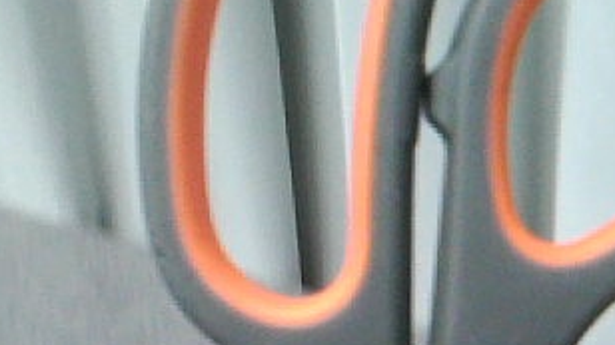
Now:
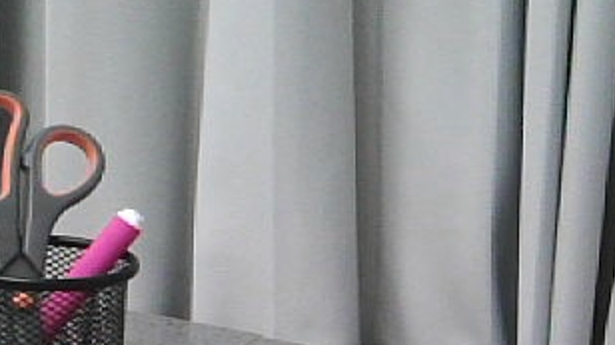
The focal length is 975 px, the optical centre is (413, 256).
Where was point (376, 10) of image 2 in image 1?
out of view
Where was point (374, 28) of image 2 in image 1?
out of view
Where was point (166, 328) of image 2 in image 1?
out of view
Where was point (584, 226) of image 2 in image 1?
out of view
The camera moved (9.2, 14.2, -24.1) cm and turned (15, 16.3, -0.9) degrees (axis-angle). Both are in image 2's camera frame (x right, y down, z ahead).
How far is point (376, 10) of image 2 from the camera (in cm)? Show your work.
In image 1: out of view, so can't triangulate
Depth ≈ 69.0 cm
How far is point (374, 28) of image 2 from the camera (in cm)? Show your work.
In image 1: out of view, so can't triangulate
Depth ≈ 69.4 cm
